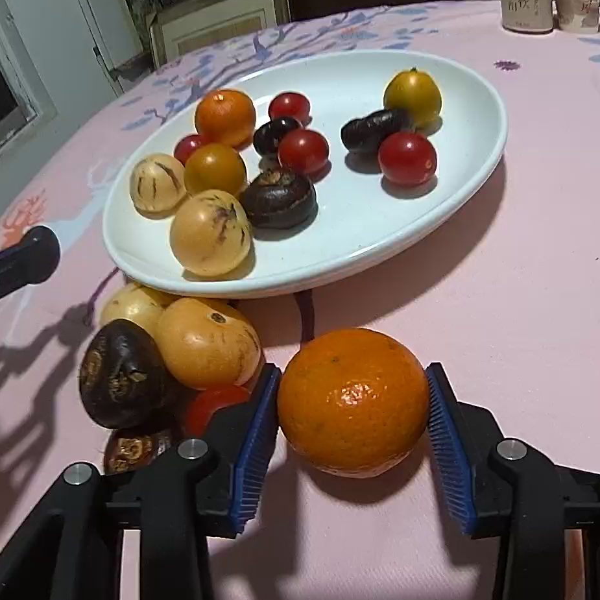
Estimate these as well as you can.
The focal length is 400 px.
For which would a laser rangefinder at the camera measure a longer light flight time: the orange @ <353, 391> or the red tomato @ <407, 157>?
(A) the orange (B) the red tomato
(B) the red tomato
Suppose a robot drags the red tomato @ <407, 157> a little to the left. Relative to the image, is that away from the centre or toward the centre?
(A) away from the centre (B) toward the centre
(B) toward the centre
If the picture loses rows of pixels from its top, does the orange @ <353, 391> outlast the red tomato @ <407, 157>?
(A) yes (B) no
(A) yes
